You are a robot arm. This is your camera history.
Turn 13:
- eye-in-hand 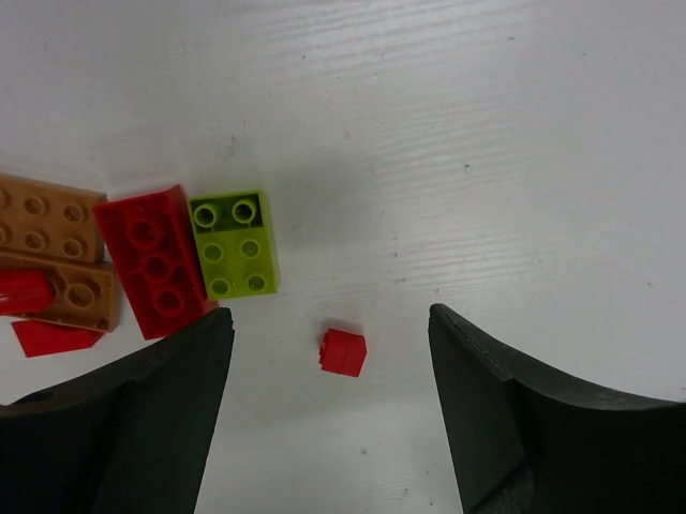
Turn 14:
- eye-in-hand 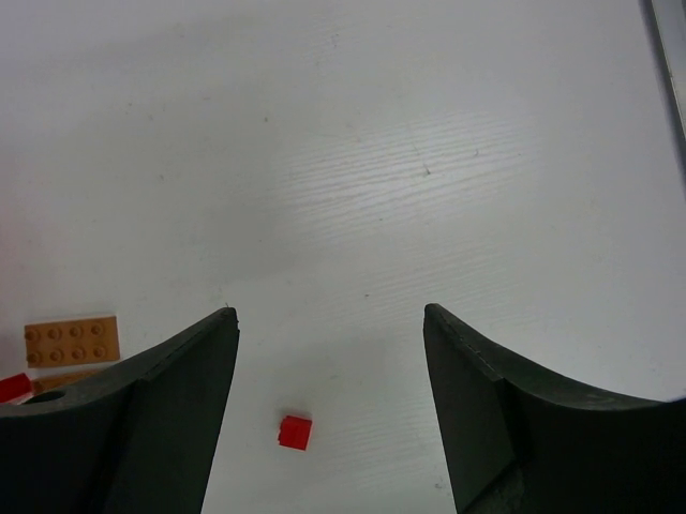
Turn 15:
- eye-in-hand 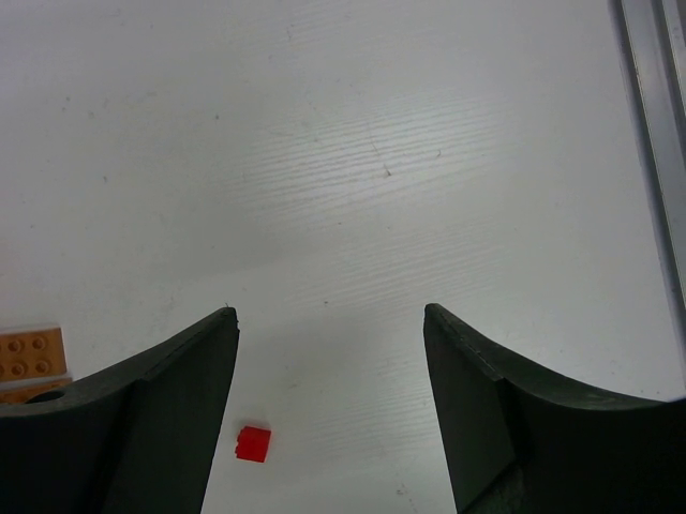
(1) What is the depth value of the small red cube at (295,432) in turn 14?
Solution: The depth of the small red cube at (295,432) in turn 14 is 30 centimetres.
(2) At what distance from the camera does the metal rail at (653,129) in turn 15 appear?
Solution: Looking through the camera, the metal rail at (653,129) in turn 15 is about 30 centimetres away.
